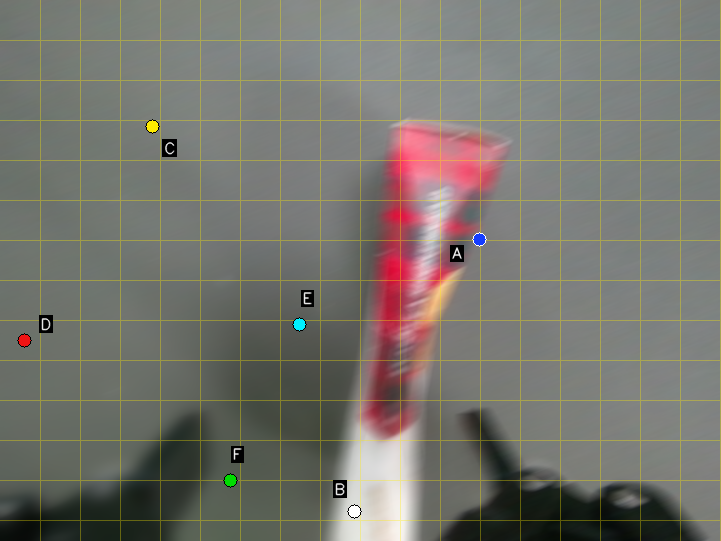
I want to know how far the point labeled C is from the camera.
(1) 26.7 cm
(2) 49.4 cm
(1)
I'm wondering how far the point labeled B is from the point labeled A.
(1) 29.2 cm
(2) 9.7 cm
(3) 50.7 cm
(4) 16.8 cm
(4)
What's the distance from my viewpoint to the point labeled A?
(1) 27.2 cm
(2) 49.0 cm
(1)
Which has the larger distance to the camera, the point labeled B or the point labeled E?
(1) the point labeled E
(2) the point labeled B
(1)
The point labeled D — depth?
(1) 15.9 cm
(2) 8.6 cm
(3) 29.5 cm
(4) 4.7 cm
(3)
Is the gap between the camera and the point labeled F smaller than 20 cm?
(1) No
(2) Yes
(1)
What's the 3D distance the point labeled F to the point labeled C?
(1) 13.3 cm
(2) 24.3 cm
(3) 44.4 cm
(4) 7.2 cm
(2)
